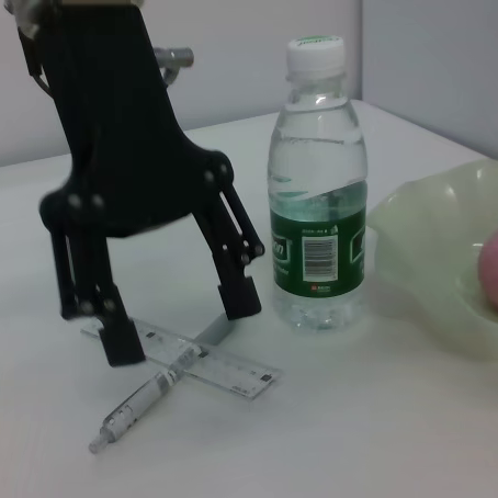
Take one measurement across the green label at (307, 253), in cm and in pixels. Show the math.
Actual span ≈ 5.6 cm
Edge pixels: (272, 255), (363, 252)
Span in the image = √((363 - 272)² + (255 - 252)²) = 91 px
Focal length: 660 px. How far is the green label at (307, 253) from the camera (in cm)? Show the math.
Depth = focal length · actual span / span in the image = 660 · 5.6 / 91 = 40.6 cm
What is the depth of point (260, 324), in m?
0.45
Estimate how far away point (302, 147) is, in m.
0.38
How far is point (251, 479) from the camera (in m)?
0.33
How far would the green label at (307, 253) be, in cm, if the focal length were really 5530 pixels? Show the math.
Depth = focal length · actual span / span in the image = 5530 · 5.6 / 91 = 340.3 cm
